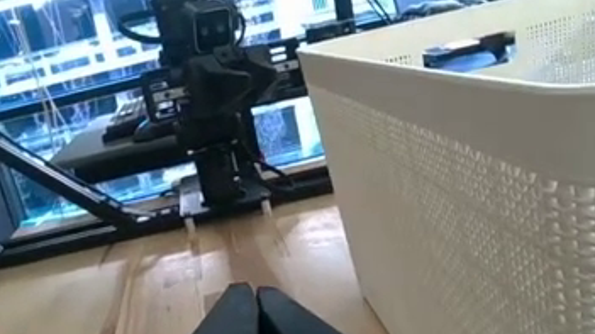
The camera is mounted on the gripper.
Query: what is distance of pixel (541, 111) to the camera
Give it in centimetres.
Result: 15.0cm, roughly.
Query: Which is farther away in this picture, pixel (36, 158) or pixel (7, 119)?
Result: Pixel (7, 119) is deeper.
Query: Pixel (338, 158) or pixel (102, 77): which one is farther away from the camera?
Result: Pixel (102, 77) is the more distant one.
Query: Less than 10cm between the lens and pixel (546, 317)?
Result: nope
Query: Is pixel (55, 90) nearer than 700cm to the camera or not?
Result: yep
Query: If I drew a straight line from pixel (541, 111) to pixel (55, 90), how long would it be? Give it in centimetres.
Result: Around 373.2cm.
